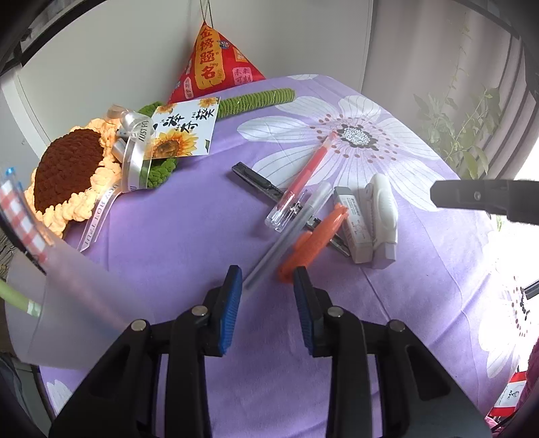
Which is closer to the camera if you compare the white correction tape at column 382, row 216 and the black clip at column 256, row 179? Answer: white correction tape
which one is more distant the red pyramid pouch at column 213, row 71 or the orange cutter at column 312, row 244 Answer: red pyramid pouch
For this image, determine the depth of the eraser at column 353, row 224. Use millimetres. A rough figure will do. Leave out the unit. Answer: 141
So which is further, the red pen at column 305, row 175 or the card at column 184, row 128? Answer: card
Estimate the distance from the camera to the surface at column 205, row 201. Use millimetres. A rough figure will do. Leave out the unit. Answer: 174
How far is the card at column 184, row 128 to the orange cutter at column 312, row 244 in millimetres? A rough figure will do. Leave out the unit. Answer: 177
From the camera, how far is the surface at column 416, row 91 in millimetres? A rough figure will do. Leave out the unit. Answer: 470
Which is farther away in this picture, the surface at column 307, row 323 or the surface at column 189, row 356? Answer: surface at column 307, row 323
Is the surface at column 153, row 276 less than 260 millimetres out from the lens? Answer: Yes.
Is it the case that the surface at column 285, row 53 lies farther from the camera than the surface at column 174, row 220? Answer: Yes.
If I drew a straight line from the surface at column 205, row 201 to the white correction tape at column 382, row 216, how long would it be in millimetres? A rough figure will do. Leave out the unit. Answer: 144
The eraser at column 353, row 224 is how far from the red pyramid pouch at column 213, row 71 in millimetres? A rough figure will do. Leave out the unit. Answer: 373
